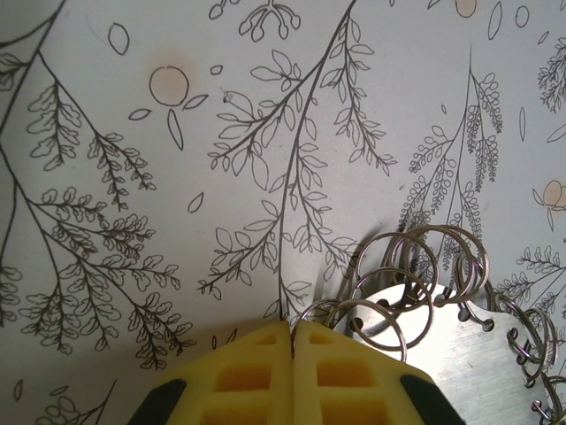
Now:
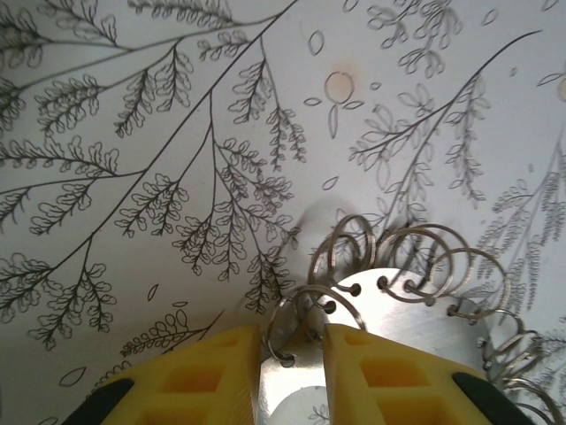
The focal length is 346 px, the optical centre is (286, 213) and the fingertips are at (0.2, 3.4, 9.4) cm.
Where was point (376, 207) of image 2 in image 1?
[263, 212]
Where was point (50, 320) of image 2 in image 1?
out of view
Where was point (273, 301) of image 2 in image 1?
[172, 351]
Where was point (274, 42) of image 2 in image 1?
[60, 54]
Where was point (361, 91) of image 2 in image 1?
[200, 82]
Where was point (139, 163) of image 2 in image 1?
out of view
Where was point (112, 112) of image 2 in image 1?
out of view
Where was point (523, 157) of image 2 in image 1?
[431, 99]
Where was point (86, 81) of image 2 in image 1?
out of view
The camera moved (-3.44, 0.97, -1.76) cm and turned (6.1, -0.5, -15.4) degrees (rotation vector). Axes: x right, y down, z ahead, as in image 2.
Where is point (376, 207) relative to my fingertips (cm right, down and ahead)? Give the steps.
In image 1: (263, 212)
Lens distortion: small
With the camera's turn undone = (263, 212) rotated by (-6.1, 0.5, 15.4) degrees = (262, 243)
Disparity in x = 262 - 376 = -114 px
Pixels from centre = 262 - 286 = -24 px
Depth = (focal length × move right - pixels from centre × move ahead) / disparity = (346 × (-3.44) - (-24) × (-1.76)) / (-114) = (-1190.24 - 42.24) / (-114) = -1232.48 / (-114) = 10.8 cm
Right of the camera = (x - centre x) × depth / focal length = (376 - 286) × 10.8 / 346 = 2.8 cm
Down from the camera = (y - centre y) × depth / focal length = (207 - 213) × 10.8 / 346 = -0.2 cm
From the fingertips = (right, down, depth) - fingertips = (2.8, -0.2, 10.8) - (0.2, 3.4, 9.4) = (2.6, -3.6, 1.4) cm
Between the fingers? no
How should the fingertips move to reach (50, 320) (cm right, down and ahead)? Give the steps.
In image 1: out of view, so can't triangulate
Depth ≈ 8.7 cm
Right of the camera = (x - centre x) × depth / focal length = (50 - 286) × 8.7 / 346 = -5.9 cm
Down from the camera = (y - centre y) × depth / focal length = (320 - 213) × 8.7 / 346 = 2.7 cm
From the fingertips = (right, down, depth) - fingertips = (-5.9, 2.7, 8.7) - (0.2, 3.4, 9.4) = (-6.1, -0.7, -0.7) cm
Between the fingers? no
